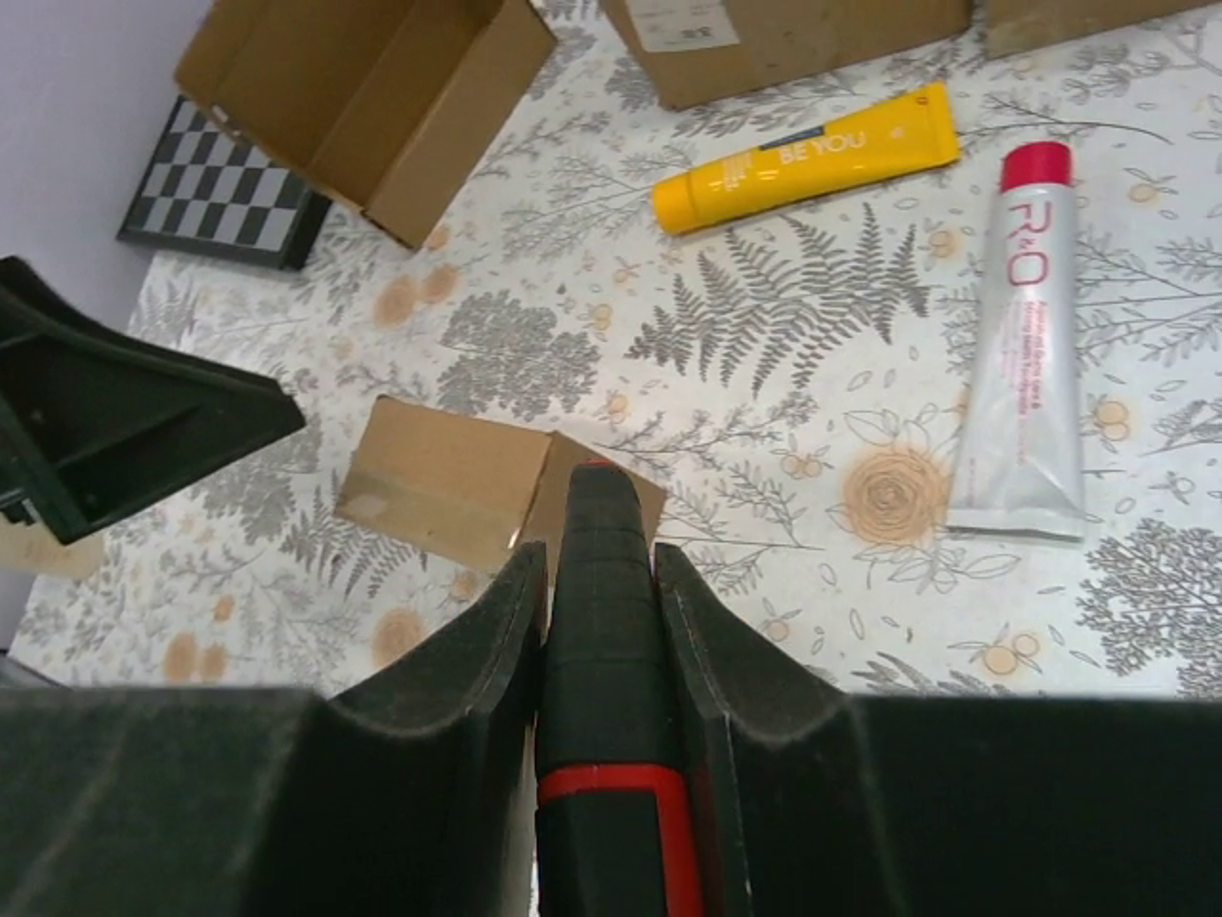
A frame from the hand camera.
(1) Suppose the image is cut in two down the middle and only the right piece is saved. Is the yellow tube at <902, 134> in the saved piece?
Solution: yes
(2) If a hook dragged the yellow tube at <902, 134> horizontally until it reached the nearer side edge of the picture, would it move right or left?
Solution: right
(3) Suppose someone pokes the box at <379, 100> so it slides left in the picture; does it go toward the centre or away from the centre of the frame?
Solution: away from the centre
